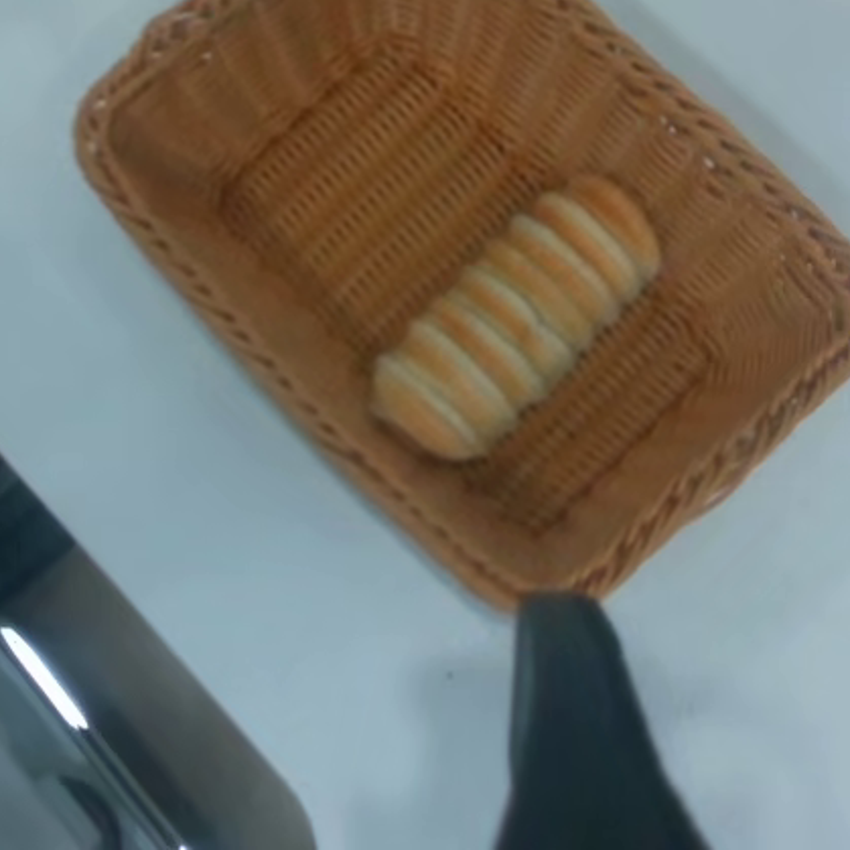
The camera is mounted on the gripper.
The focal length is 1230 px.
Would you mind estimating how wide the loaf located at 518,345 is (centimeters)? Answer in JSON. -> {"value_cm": 6.3}
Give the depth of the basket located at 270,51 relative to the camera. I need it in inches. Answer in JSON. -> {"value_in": 22.3}
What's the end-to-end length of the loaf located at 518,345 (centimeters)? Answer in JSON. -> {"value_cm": 14.1}
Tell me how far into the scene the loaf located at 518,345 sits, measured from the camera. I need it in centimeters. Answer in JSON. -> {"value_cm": 51.7}
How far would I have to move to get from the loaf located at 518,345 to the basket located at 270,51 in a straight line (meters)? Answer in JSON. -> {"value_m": 0.178}
